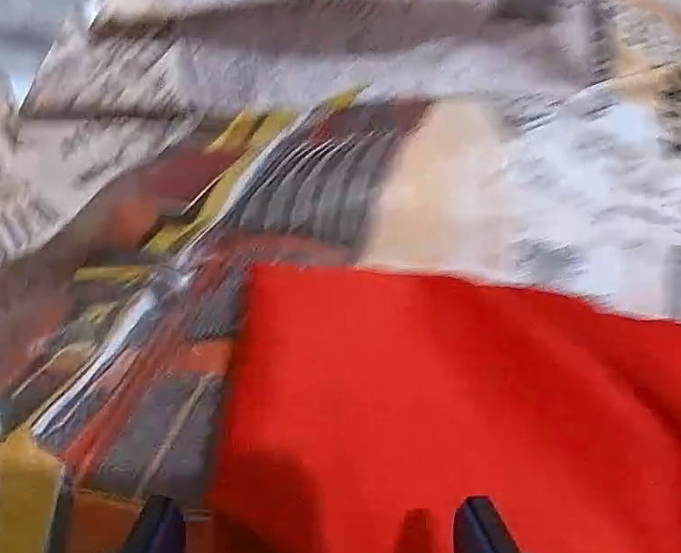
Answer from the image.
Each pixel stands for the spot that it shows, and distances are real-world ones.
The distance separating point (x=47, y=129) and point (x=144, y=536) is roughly 16.9 cm.
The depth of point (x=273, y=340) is 13.9 cm.
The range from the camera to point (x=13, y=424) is 14.2 cm.
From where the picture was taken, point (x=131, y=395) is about 16.2 cm away.
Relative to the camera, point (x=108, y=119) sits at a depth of 20.7 cm.
